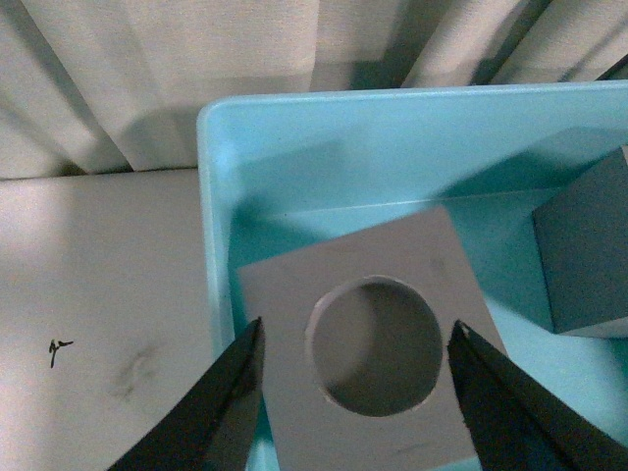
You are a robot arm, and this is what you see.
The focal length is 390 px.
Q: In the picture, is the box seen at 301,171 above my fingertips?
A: Yes.
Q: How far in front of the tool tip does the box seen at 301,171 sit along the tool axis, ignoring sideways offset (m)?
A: 0.138 metres in the pointing direction.
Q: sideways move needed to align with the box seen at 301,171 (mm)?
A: Something like 16 millimetres left.
